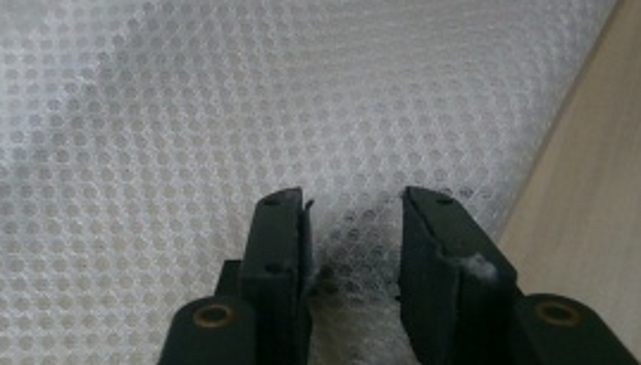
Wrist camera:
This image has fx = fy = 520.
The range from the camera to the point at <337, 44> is 161 millimetres.
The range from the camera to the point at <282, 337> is 76 millimetres.
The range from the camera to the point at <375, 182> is 125 millimetres.
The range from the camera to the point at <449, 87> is 152 millimetres.
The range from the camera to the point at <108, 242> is 118 millimetres.
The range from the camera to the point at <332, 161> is 128 millimetres.
